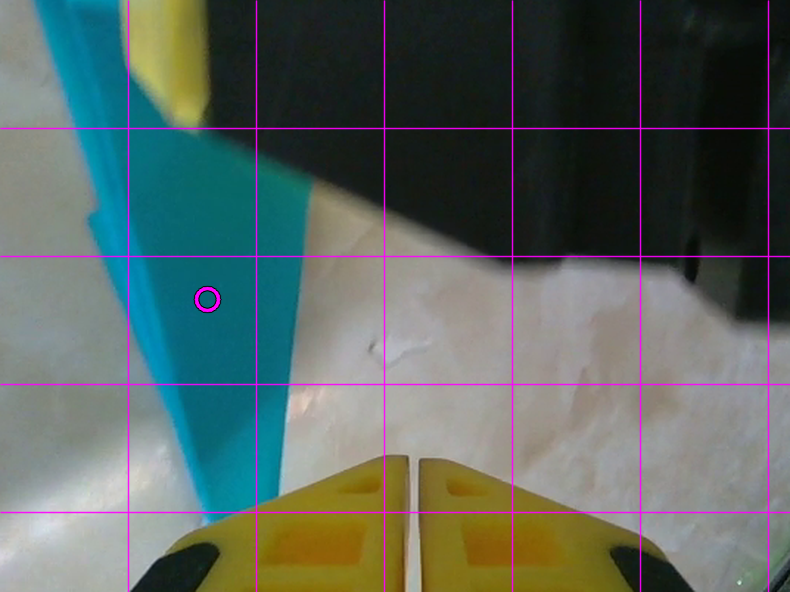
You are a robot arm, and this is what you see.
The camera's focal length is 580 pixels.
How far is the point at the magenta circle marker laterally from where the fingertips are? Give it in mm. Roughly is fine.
40 mm to the left

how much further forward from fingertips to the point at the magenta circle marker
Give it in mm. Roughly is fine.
approx. 27 mm

